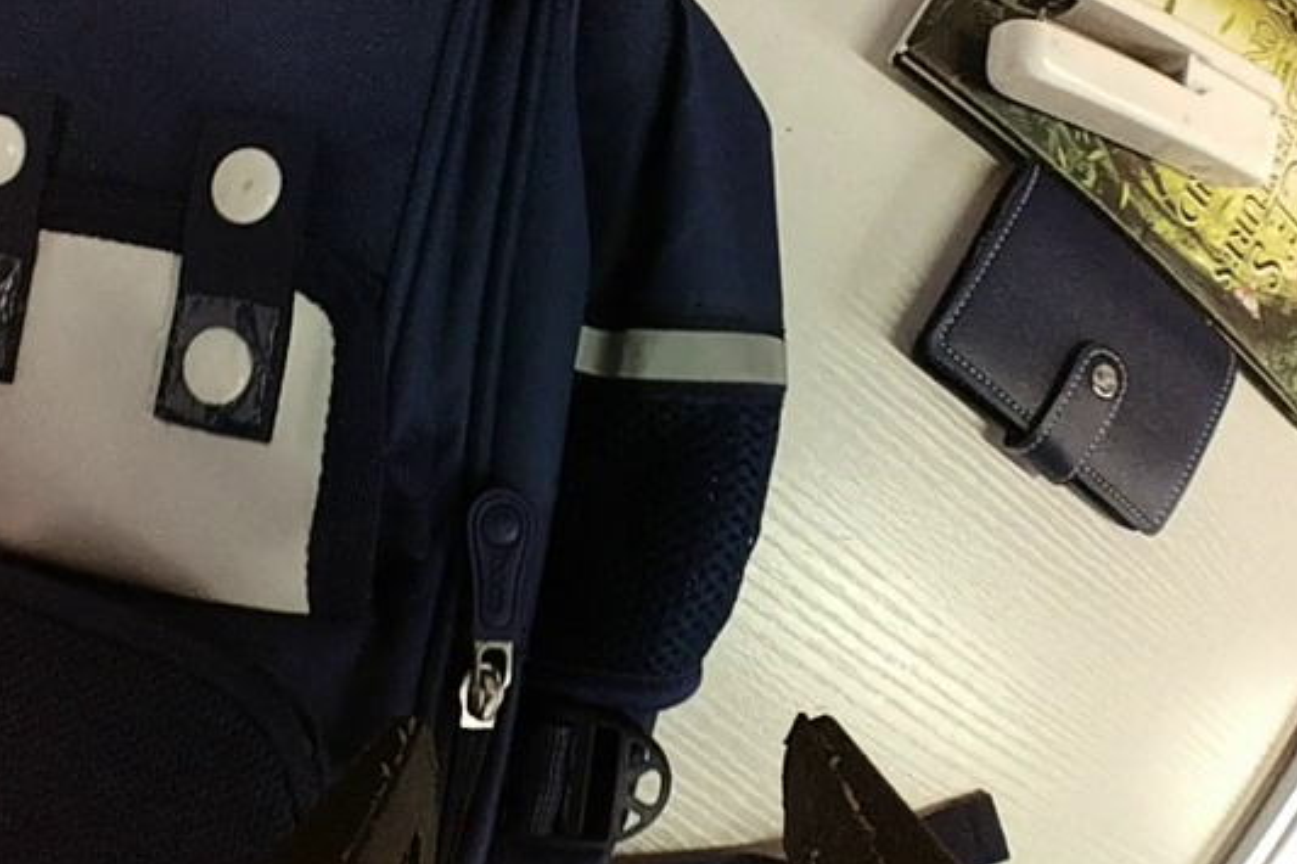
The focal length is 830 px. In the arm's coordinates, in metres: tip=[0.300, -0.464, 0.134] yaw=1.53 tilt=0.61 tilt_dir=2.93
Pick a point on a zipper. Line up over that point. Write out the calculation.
Zipper: at (500, 529)
Spot straight below the gripper: (585, 635)
Offset right in the image: about -0.017 m
Offset up in the image: about 0.023 m
Image right, in the arm's axes = (cos(yaw), sin(yaw)) = (cos(1.53), sin(1.53)) = (0.041, 0.999)
Image up, in the arm's axes = (-sin(yaw), cos(yaw)) = (-0.999, 0.041)
Move = offset right * image right + offset up * image up = -0.017 * (0.041, 0.999) + 0.023 * (-0.999, 0.041) = (-0.024, -0.016) m
Target = tip + move = (0.300, -0.464) + (-0.024, -0.016) = (0.276, -0.480) m
Distance to move = sqrt((-0.024)^2 + (-0.016)^2) = 0.029 m
Lined up to begin with (within 0.02 m)? 0.029 >= 0.02, so no
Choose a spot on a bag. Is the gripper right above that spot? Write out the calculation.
Bag: at (278, 152)
Spot straight below the gripper: (585, 635)
Offset right in the image: about -0.059 m
Offset up in the image: about 0.091 m
Image right, in the arm's axes = (cos(yaw), sin(yaw)) = (cos(1.53), sin(1.53)) = (0.041, 0.999)
Image up, in the arm's axes = (-sin(yaw), cos(yaw)) = (-0.999, 0.041)
Move = offset right * image right + offset up * image up = -0.059 * (0.041, 0.999) + 0.091 * (-0.999, 0.041) = (-0.093, -0.055) m
Target = tip + move = (0.300, -0.464) + (-0.093, -0.055) = (0.207, -0.519) m
Distance to move = sqrt((-0.093)^2 + (-0.055)^2) = 0.108 m
Lined up (within 0.02 m)? 0.108 >= 0.02, so no
